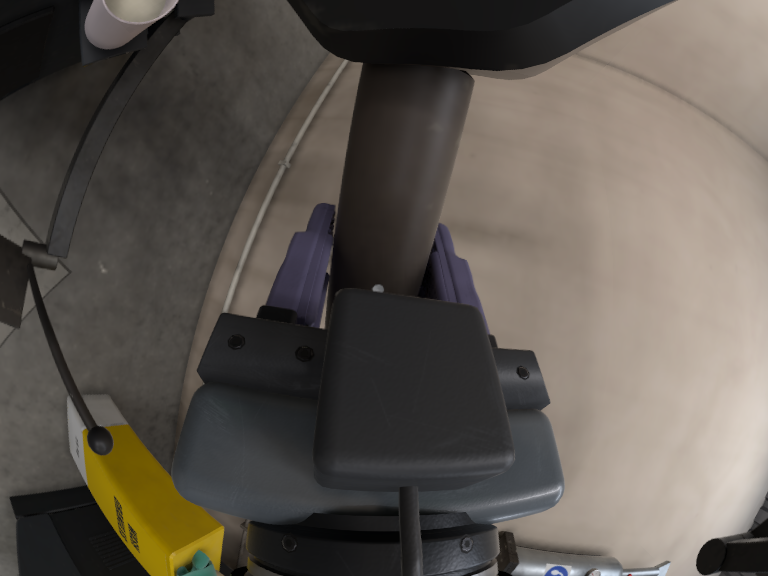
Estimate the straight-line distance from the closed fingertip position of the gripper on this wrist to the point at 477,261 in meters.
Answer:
0.770

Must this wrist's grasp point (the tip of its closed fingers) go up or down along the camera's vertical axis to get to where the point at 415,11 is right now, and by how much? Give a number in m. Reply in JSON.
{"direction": "up", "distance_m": 0.040}

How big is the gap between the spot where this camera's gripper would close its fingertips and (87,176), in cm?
54.8

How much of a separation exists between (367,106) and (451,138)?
0.103 feet

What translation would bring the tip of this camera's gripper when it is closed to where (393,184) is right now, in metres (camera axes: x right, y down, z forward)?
(0.006, -0.006, -0.060)

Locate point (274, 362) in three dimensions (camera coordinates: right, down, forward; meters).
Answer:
(-0.026, 0.018, 0.064)

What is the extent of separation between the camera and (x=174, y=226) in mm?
897

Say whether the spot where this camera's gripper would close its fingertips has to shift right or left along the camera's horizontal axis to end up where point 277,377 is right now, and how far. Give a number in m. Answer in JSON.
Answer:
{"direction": "left", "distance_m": 0.022}

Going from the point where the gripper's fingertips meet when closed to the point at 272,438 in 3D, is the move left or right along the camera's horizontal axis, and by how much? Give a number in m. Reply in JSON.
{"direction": "left", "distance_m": 0.020}

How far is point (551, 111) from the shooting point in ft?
2.891

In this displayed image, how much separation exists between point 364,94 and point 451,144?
0.036 metres

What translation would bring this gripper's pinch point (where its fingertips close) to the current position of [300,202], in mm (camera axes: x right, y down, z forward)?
(-326, -308, 930)

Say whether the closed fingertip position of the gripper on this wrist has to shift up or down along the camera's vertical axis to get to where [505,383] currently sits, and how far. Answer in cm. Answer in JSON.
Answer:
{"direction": "down", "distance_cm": 5.5}

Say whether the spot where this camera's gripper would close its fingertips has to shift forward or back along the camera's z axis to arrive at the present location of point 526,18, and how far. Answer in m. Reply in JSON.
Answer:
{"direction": "back", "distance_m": 0.115}

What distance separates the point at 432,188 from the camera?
100mm

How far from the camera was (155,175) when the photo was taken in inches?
29.39

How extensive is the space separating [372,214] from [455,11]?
0.237 ft

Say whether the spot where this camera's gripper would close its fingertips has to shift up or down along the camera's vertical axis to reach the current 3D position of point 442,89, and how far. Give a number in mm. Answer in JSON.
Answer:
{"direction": "up", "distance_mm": 36}

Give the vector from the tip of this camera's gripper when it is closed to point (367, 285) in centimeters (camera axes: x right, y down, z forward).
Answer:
(-0.4, 2.8, -3.8)

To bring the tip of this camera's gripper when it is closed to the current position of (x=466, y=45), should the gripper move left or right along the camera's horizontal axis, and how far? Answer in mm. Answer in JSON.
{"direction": "right", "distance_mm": 24}
